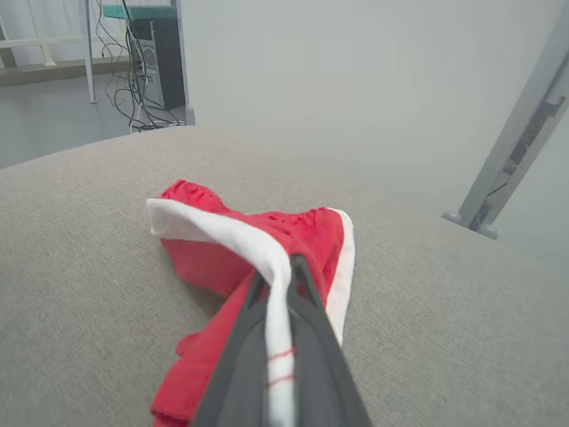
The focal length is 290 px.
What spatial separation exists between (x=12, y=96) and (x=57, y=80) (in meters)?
0.460

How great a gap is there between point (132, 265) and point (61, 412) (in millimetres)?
115

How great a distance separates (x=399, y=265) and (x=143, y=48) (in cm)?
182.8

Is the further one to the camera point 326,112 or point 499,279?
point 326,112

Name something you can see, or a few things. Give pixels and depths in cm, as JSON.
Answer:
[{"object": "computer tower", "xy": [153, 59], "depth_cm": 161.2}, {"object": "floor", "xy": [18, 125], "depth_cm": 144.7}]

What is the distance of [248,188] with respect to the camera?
371 mm

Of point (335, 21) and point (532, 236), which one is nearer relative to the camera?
point (532, 236)

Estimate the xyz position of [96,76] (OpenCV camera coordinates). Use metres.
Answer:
(-1.475, -1.078, 2.325)

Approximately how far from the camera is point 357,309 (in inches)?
8.89

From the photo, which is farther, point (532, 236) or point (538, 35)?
point (532, 236)

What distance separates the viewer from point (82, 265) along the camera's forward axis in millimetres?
245

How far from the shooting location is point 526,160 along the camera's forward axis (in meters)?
0.536

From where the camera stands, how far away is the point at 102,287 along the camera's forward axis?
228 mm

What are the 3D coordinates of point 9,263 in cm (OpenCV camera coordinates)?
(-24.5, 4.4, 24.6)

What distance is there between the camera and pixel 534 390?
18.4 cm

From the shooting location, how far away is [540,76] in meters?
0.481

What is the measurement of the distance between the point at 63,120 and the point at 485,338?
1.975 meters

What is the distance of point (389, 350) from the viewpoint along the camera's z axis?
7.83 inches
